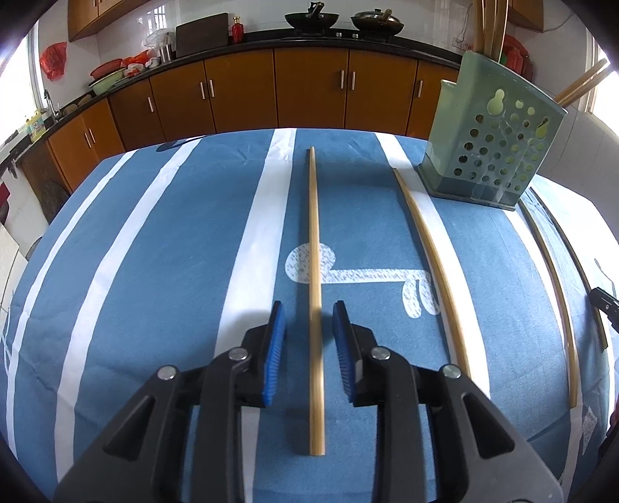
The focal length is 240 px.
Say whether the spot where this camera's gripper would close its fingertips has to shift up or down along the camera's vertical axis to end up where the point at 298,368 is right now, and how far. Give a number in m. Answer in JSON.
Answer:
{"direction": "down", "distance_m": 0.024}

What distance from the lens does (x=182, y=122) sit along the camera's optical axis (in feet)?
3.718

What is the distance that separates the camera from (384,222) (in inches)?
6.97

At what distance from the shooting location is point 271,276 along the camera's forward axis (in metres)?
0.146

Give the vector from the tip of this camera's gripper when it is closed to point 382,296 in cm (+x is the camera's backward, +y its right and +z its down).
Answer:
(-0.6, 4.5, -0.8)

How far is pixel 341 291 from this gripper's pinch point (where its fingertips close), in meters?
0.025

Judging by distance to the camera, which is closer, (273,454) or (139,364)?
(273,454)

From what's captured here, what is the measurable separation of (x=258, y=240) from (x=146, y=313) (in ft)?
0.309

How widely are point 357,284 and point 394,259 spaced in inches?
1.36

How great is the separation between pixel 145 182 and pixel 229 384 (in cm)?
26.0

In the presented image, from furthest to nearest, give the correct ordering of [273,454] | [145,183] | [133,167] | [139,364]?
1. [133,167]
2. [145,183]
3. [139,364]
4. [273,454]

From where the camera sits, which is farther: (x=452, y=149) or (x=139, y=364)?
(x=452, y=149)

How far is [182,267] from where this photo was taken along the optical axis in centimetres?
14.9

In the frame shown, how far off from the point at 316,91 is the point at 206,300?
1278mm

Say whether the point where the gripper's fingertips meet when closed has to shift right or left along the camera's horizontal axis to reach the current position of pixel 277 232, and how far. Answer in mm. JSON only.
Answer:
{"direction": "left", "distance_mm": 22}

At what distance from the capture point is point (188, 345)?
115mm

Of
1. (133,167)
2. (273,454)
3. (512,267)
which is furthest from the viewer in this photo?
(133,167)

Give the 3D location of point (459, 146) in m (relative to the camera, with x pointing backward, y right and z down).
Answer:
(-0.158, 0.128, -0.091)

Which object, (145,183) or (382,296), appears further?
(145,183)

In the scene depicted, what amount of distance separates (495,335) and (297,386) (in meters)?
0.131

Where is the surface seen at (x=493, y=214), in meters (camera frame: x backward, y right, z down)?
(-0.190, 0.192, -0.039)

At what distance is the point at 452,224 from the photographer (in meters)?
0.178

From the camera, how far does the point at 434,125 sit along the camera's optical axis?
18.4cm

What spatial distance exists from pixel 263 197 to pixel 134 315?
5.45 inches

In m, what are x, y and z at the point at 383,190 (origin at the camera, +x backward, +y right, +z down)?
(-0.202, 0.068, -0.056)

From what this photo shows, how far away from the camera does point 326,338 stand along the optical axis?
0.398ft

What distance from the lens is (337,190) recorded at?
0.200 m
